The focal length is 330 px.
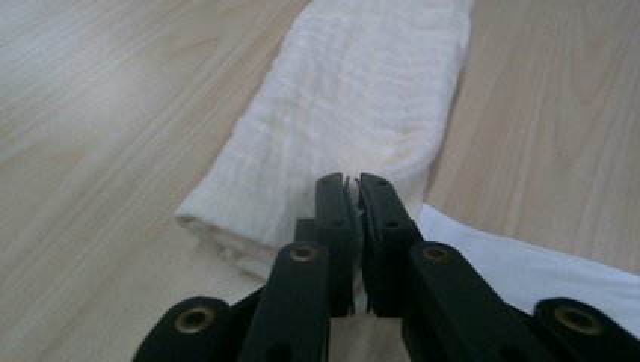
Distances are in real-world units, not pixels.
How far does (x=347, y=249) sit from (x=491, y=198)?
7.4cm

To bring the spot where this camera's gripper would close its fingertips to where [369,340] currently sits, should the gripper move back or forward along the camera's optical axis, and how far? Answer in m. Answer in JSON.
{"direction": "back", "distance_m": 0.021}

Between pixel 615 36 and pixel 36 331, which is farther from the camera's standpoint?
pixel 615 36

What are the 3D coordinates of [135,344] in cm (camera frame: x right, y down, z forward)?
(-5.4, 4.9, 9.6)

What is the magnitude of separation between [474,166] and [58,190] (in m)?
0.158

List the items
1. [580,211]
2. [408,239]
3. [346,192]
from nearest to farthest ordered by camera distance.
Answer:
[408,239] < [346,192] < [580,211]

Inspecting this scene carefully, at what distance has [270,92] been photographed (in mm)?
124

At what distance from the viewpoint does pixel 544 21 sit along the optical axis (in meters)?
0.176

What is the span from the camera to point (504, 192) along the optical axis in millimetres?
124

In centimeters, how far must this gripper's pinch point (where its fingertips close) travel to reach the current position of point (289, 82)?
5.4

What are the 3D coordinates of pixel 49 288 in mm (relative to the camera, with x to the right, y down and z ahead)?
(-85, 34, 102)

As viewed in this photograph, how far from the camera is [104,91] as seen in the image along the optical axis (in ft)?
0.467

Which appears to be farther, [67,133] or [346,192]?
[67,133]

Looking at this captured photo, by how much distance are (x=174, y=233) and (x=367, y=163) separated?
7.0 centimetres

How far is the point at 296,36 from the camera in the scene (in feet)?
0.507

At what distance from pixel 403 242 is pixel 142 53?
149 millimetres

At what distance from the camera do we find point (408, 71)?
14.8 centimetres

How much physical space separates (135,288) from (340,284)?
6.9cm

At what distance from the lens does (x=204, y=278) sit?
0.345 feet

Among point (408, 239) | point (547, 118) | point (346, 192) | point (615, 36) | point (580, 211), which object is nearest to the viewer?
point (408, 239)

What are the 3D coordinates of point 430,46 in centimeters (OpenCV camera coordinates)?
(5.6, -6.7, 16.2)

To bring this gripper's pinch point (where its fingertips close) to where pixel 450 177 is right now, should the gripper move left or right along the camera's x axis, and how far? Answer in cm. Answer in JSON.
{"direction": "right", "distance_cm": 4.0}

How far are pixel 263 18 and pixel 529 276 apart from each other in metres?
0.161

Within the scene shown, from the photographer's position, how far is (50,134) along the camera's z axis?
0.130 metres

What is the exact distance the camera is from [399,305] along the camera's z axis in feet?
0.259

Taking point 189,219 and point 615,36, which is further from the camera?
point 615,36

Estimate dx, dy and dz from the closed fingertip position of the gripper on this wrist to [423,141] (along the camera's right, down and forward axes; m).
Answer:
(0.027, -0.021, 0.003)
